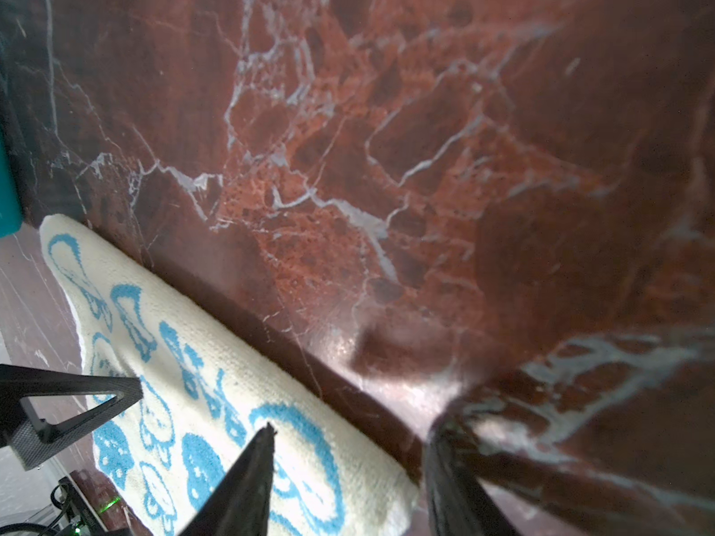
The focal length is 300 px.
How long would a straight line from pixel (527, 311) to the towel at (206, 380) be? 138 millimeters
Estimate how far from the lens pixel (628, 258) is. 62 millimeters
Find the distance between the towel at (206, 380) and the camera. 142 millimeters
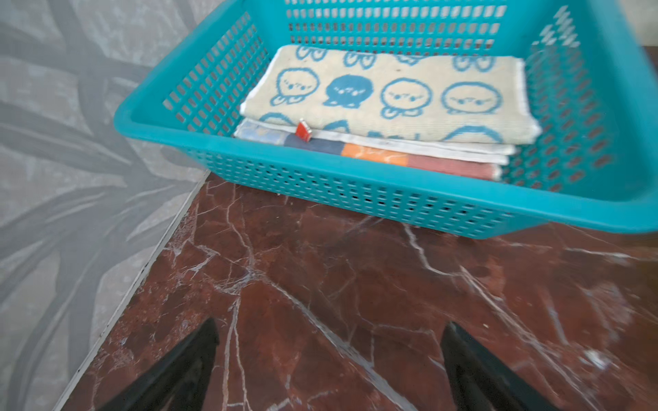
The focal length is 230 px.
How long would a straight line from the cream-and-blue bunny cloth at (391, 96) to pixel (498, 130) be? 104 millimeters
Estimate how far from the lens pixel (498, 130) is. 175 millimeters
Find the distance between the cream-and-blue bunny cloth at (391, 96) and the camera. 239 millimeters
